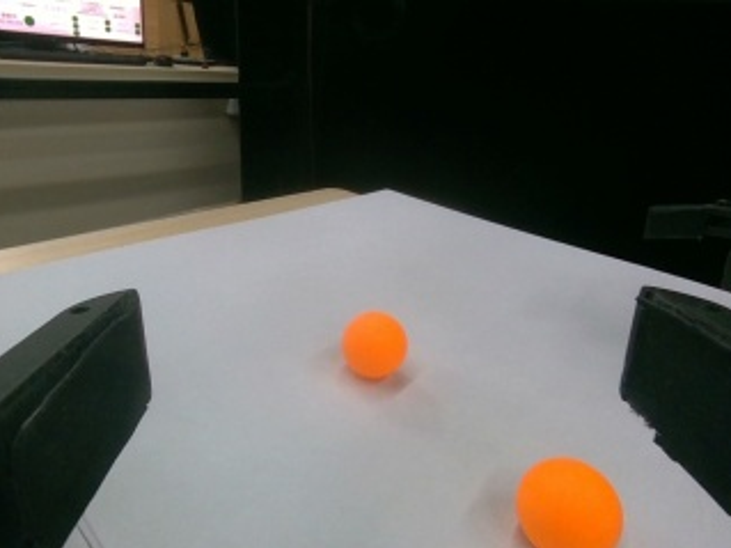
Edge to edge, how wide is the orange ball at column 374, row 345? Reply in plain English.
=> Looks like 1.5 inches.
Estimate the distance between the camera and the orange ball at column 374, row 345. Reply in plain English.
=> Close to 11.4 inches.
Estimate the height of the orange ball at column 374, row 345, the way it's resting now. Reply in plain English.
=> It's 1.5 inches tall.
